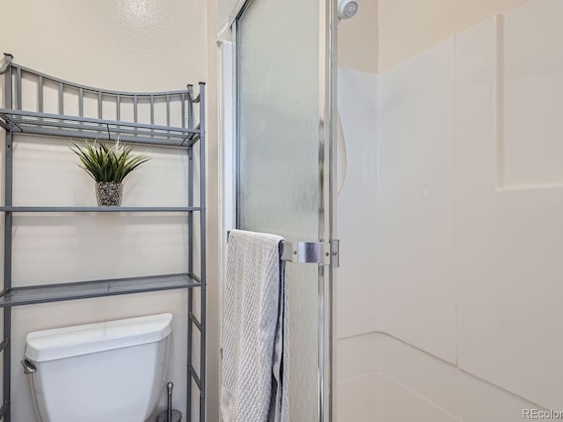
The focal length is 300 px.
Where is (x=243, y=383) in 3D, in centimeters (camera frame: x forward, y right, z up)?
(67, -9, -39)

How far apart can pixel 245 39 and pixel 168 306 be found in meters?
1.06

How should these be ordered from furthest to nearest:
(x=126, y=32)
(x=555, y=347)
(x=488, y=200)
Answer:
(x=126, y=32), (x=488, y=200), (x=555, y=347)

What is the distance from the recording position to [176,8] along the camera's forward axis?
1204 millimetres

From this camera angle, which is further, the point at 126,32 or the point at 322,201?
the point at 126,32

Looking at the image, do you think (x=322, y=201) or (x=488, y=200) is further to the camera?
(x=488, y=200)

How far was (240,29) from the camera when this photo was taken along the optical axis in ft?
3.39

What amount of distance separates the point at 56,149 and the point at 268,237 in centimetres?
89

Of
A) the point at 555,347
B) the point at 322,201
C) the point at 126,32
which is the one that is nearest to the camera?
the point at 322,201

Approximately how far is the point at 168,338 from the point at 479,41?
1469 mm

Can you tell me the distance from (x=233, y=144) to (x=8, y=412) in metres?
1.18

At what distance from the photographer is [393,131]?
1.23 meters

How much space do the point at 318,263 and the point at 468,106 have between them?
77 centimetres

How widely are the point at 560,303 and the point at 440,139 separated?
57 cm

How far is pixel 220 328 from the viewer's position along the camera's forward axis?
1.13m

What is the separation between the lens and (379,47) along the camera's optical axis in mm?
1308

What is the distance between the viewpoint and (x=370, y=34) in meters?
1.31

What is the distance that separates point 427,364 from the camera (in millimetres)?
1082

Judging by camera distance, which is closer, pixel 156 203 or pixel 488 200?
pixel 488 200

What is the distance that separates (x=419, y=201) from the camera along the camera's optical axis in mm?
1129

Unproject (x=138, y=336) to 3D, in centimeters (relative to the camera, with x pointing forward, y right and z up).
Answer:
(100, -50, -43)

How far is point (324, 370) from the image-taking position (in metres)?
0.56

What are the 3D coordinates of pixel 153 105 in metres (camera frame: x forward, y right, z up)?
(1.15, -0.51, 0.42)
